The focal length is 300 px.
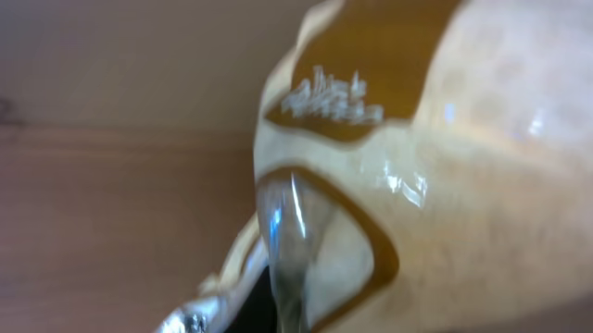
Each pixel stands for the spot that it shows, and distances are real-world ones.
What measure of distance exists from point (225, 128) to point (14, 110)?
280 millimetres

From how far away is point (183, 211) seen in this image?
0.462m

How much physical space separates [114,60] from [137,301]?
0.971 ft

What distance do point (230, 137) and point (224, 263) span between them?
0.747 feet

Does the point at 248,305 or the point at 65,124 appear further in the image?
the point at 65,124

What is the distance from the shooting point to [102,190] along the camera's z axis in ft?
1.383

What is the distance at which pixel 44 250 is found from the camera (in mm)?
354

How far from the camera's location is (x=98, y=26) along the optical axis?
319 millimetres

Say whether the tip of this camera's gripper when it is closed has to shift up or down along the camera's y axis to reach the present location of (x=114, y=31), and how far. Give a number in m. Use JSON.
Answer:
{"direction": "up", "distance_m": 0.183}

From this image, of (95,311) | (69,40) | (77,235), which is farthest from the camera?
(77,235)

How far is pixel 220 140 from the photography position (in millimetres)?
554

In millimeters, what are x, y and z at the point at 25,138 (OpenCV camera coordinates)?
(-370, -38, 411)

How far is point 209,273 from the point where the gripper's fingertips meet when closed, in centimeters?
37.5

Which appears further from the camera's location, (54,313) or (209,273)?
(209,273)

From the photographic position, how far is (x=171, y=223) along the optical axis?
1.452 feet

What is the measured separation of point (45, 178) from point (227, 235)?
0.256m

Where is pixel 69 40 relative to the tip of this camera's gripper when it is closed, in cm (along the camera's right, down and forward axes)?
(-24.2, -17.1, 22.8)

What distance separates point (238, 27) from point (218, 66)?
6.4 cm

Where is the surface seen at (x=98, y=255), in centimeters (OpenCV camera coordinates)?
(-24.6, 11.4, 37.7)

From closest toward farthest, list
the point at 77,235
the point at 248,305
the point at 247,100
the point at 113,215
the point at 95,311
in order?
the point at 248,305
the point at 95,311
the point at 77,235
the point at 113,215
the point at 247,100

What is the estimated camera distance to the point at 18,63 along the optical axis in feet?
1.074

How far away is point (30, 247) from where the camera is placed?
1.146ft

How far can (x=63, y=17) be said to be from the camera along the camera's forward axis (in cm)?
30.1

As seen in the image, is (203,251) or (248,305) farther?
(203,251)

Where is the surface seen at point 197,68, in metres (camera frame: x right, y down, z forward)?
(-0.130, -0.132, 0.406)

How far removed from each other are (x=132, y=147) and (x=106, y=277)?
20.2cm

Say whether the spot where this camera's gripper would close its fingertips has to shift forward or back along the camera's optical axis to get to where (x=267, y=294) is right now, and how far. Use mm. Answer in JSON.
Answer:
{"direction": "back", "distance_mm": 25}
